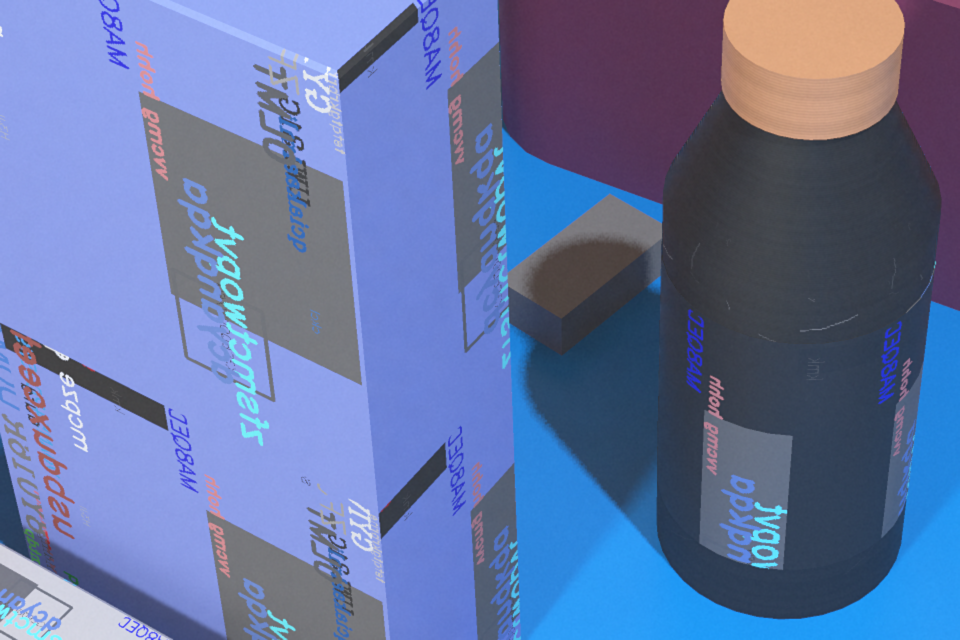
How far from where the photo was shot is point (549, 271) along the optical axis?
0.564 meters

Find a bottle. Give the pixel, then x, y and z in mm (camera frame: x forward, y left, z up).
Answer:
(794, 313), at (450, -54, 1)

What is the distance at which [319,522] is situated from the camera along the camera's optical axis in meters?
0.442

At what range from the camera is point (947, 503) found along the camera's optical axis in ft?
1.730

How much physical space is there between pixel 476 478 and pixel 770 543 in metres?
0.067

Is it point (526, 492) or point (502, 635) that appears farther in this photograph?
point (526, 492)

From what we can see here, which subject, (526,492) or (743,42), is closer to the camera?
(743,42)

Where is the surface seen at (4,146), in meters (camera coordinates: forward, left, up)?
(0.427, 0.078, 0.028)

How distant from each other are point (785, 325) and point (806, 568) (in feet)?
0.213

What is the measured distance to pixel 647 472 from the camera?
0.536 m

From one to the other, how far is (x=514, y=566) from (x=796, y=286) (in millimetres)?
81

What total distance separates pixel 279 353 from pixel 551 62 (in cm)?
18.5

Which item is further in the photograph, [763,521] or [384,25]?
[763,521]

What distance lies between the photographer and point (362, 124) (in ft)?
1.231

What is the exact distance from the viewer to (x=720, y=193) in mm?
447

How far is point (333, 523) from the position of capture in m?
0.439

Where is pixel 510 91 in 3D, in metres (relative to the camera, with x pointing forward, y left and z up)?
(0.603, -0.007, 0.053)

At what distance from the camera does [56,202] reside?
16.86 inches
